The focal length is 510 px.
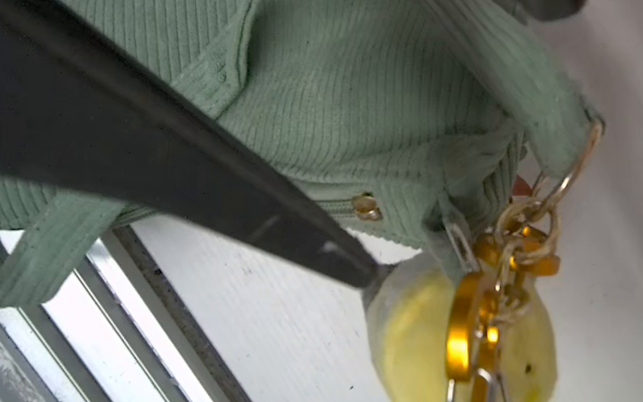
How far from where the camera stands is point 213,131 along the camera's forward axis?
2.72 inches

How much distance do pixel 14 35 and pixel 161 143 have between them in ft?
0.053

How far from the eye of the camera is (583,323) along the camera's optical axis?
0.261 metres

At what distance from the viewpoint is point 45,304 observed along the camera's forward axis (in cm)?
29.2

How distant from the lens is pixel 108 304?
0.952ft

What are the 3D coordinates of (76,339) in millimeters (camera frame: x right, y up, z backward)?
(-111, -61, -293)

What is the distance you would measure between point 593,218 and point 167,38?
0.732 ft

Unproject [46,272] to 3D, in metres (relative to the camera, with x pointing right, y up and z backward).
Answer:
(-0.113, -0.028, -0.267)

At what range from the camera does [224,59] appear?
0.736ft

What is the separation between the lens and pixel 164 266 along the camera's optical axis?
284 millimetres

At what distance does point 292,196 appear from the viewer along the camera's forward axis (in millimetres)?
77

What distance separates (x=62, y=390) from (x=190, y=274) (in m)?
0.080

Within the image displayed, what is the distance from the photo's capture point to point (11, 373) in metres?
0.297

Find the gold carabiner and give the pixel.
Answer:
(463,327)
